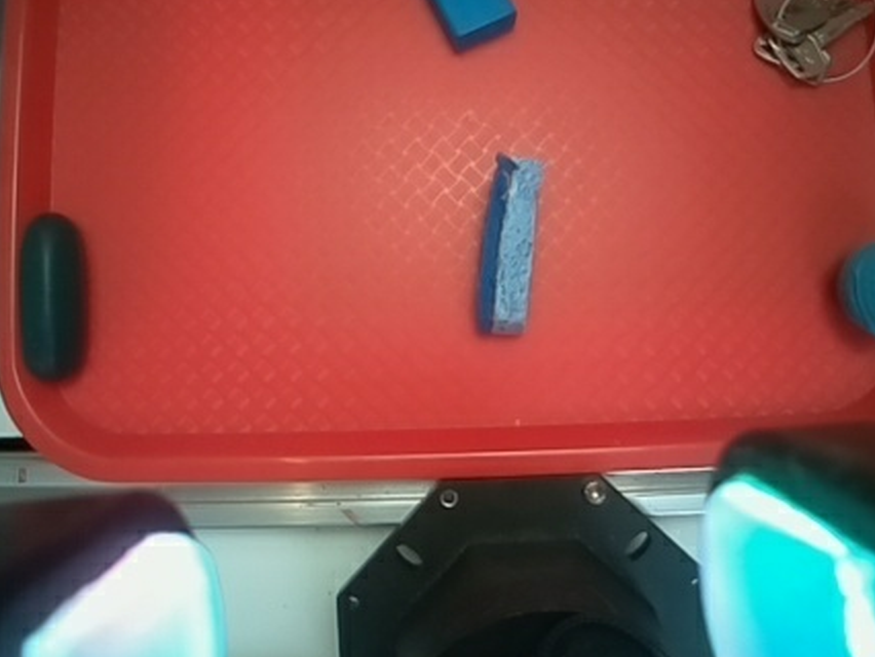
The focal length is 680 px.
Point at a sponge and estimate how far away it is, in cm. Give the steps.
Position in the image: (510, 245)
Endpoints: (499, 336), (516, 158)
Apparent size = sqrt((516 - 499)**2 + (336 - 158)**2) = 179 px
Physical size ~ 7.0 cm
Depth = focal length * physical size / apparent size = 680 * 7.0 / 179 = 26.6 cm
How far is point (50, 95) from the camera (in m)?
0.279
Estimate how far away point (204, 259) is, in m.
0.277
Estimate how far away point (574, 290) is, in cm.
28.1
